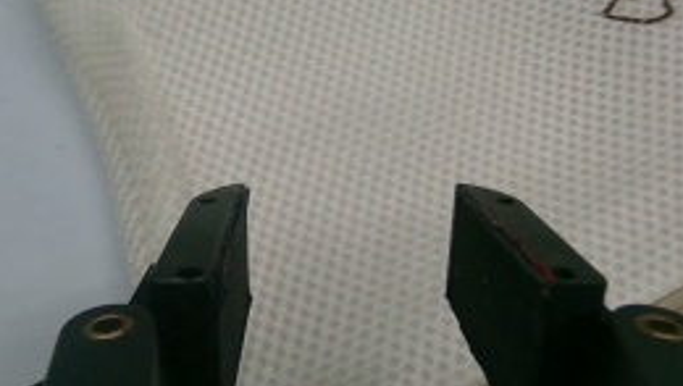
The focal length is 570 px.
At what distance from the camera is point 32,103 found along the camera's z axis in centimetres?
18.6

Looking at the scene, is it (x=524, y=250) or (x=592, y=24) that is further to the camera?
(x=592, y=24)

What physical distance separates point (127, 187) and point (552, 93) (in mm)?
144

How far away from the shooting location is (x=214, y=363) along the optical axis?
0.244 ft

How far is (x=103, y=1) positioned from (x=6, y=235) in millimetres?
96

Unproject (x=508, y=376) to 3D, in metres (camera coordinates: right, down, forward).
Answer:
(0.024, 0.026, 0.083)

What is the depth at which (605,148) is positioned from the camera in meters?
0.188

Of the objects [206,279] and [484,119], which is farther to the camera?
[484,119]

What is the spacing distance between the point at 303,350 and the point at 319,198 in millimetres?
47

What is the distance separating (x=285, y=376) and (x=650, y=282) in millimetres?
103

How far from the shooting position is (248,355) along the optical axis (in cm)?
14.4

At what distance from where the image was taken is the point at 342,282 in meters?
0.161

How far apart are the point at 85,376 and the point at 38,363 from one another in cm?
10.2

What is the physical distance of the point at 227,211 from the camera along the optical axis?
0.302ft

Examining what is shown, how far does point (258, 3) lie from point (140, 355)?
6.61 inches

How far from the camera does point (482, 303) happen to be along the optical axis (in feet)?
0.300

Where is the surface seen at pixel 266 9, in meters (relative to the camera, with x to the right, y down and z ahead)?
(-0.027, -0.066, 0.205)

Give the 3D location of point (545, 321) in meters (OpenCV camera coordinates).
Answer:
(0.026, 0.016, 0.074)

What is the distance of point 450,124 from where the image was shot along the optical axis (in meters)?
0.192

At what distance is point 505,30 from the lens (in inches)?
8.34

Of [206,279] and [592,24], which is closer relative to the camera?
[206,279]
